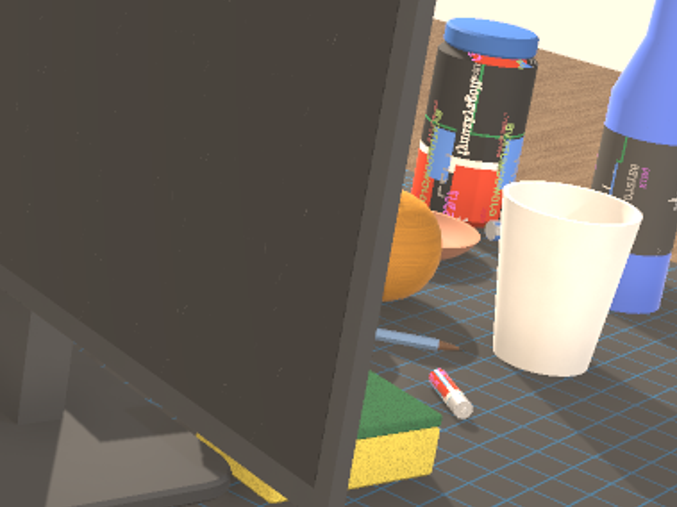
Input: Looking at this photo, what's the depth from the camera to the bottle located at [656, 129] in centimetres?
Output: 116.1
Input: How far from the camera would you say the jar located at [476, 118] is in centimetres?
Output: 129.6
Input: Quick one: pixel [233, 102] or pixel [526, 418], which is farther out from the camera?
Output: pixel [526, 418]
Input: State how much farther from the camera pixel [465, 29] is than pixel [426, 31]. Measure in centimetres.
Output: 68.1
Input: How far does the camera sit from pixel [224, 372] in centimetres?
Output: 70.3
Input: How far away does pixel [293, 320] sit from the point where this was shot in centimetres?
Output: 66.6
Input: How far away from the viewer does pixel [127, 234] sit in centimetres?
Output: 74.9
